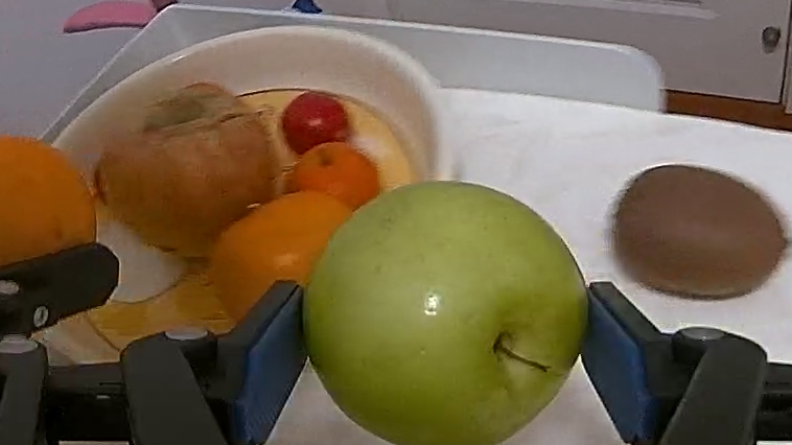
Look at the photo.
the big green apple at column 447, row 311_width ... 4.4 cm
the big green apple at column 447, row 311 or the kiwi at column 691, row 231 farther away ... the kiwi
